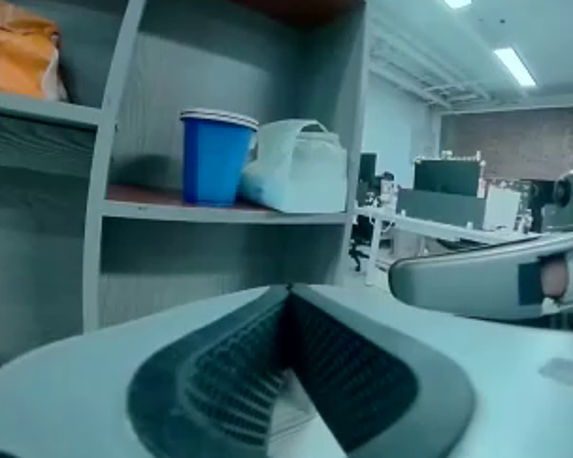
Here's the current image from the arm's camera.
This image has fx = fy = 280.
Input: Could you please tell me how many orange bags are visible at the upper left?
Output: Just one
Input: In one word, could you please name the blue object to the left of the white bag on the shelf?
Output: Cup
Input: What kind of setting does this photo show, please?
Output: It shows an office-like room with a shelving unit in front and desks in the background.
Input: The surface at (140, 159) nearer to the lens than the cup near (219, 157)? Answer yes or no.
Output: no
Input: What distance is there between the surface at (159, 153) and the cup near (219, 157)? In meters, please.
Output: 0.12 m
